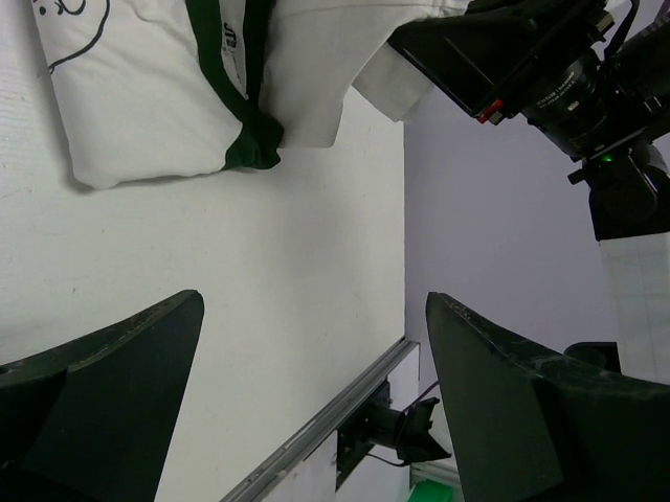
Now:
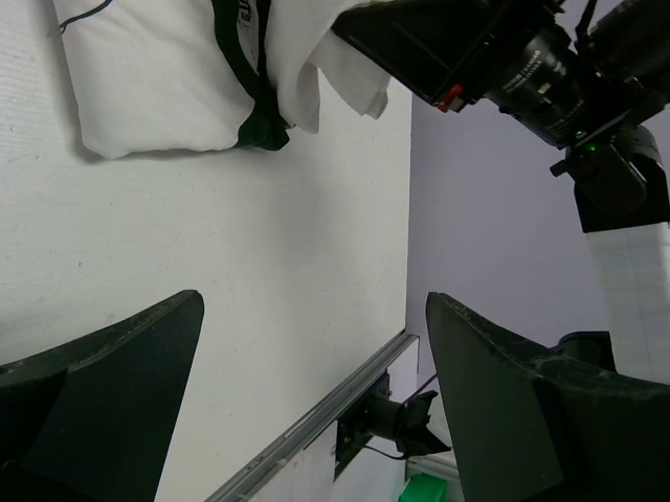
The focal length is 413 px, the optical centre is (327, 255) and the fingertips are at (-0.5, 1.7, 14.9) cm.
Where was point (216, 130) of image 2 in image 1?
[204, 155]
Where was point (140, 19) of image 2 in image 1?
[125, 56]
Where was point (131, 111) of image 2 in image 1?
[119, 143]
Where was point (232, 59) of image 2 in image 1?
[218, 85]
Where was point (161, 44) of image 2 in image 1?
[147, 78]
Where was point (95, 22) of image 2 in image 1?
[82, 62]
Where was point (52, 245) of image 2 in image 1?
[47, 273]
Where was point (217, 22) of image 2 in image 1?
[200, 52]
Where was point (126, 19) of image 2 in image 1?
[111, 57]
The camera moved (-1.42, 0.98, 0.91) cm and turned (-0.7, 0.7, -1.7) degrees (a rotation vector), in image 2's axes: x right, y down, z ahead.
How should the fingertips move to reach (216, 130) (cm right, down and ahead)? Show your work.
Match in image 1: (204, 155)
Lens distortion: small
Without the rotation = (204, 155) rotated by (0.7, -0.7, 1.7) degrees = (201, 146)
Disparity in y = 146 − 130 = 16 px
Pixels from centre = 146 − 255 = -109 px
Depth = (focal length × move down − pixels from centre × move ahead) / disparity = (413 × 0.98 − (-109) × 0.91) / 16 = (404.74 − (-99.19)) / 16 = 503.93 / 16 = 31.5 cm
Right of the camera = (x − centre x) × depth / focal length = (216 − 327) × 31.5 / 413 = -8.5 cm
Down from the camera = (y − centre y) × depth / focal length = (130 − 255) × 31.5 / 413 = -9.5 cm
Offset = (right, down, depth) − fingertips = (-8.5, -9.5, 31.5) − (-0.5, 1.7, 14.9) = (-8.0, -11.2, 16.6) cm
Between the fingers? no
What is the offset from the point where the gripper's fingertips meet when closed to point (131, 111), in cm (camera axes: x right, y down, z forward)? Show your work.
Match in image 1: (119, 143)
Lens distortion: small
Without the rotation = (119, 143) rotated by (0.7, -0.7, 1.7) degrees = (115, 131)
Disparity in y = 131 − 111 = 20 px
Pixels from centre = 131 − 255 = -124 px
Depth = (focal length × move down − pixels from centre × move ahead) / disparity = (413 × 0.98 − (-124) × 0.91) / 20 = (404.74 − (-112.84)) / 20 = 517.58 / 20 = 25.9 cm
Right of the camera = (x − centre x) × depth / focal length = (131 − 327) × 25.9 / 413 = -12.3 cm
Down from the camera = (y − centre y) × depth / focal length = (111 − 255) × 25.9 / 413 = -9.0 cm
Offset = (right, down, depth) − fingertips = (-12.3, -9.0, 25.9) − (-0.5, 1.7, 14.9) = (-11.8, -10.7, 11.0) cm
Between the fingers? no
